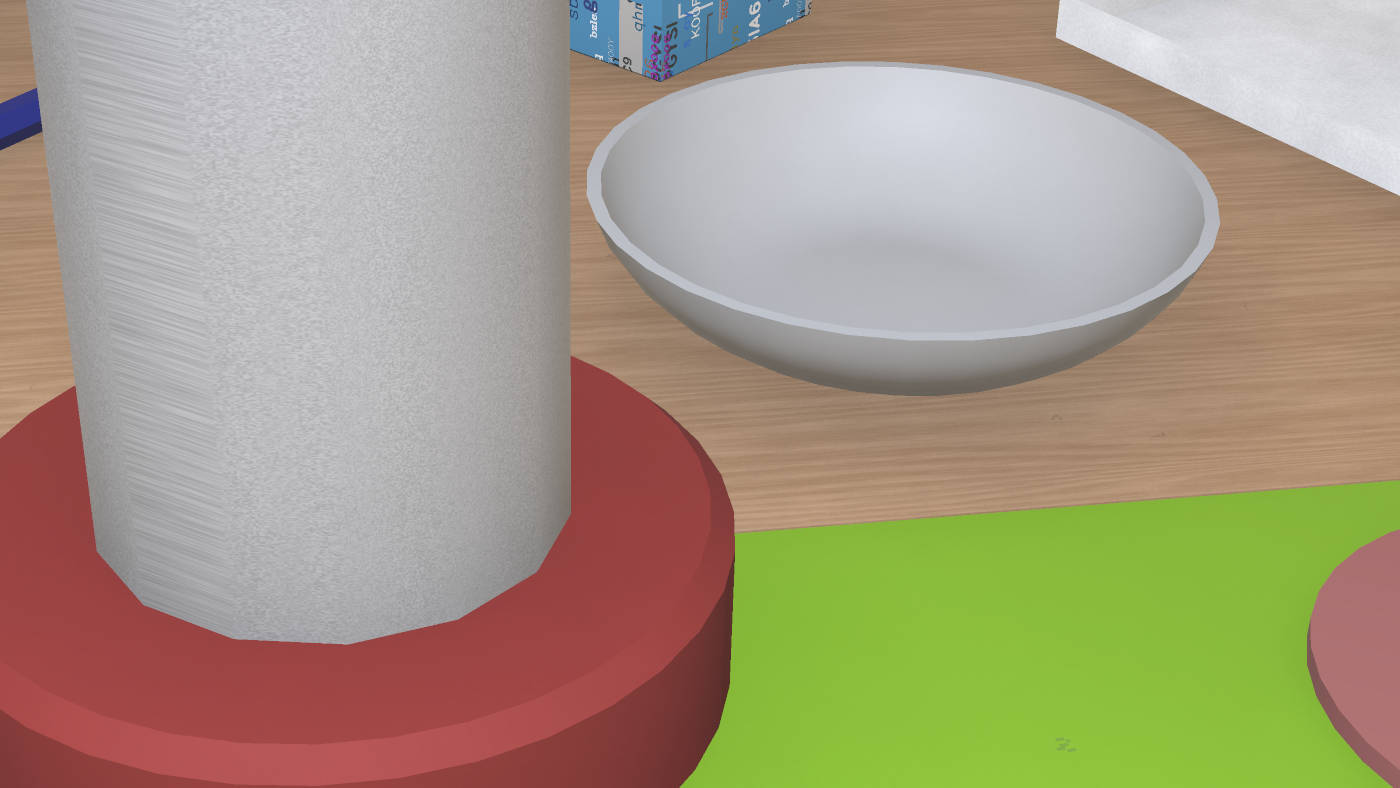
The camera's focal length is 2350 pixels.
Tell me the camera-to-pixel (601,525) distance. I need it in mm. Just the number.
371
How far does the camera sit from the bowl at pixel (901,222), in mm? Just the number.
533
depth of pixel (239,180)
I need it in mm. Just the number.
305
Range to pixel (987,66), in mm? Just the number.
624
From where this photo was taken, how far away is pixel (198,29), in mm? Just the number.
295
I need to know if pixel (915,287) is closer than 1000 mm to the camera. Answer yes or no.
yes
